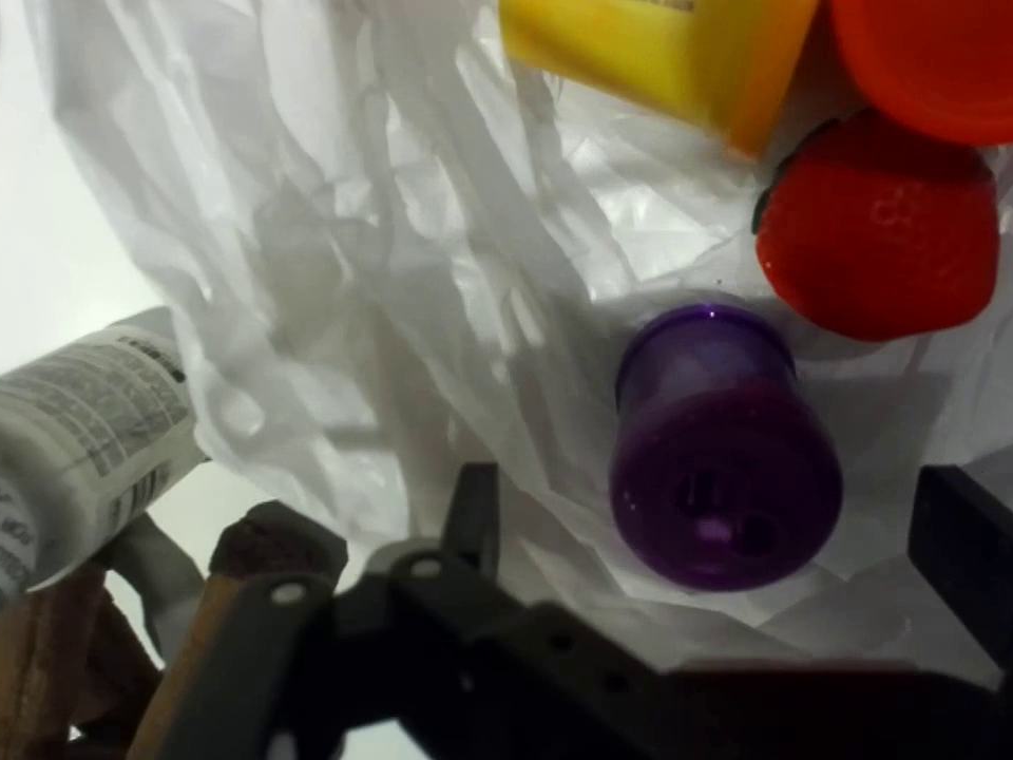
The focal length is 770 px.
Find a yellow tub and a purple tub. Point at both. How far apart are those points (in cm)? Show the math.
Yellow tub: pixel (658, 54), depth ≈ 13.6 cm
Purple tub: pixel (726, 486), depth ≈ 15.1 cm
Difference across the image ≈ 7.9 cm
Depth difference = 15.1 - 13.6 = 1.5 cm
Straight-line distance = √(difference across the image² + depth difference²) = √(7.9² + 1.5²) = 8.0 cm
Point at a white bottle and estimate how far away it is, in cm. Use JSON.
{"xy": [83, 444], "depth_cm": 17.3}
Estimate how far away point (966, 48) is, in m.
0.119
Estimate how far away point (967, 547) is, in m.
0.139
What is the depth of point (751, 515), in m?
0.152
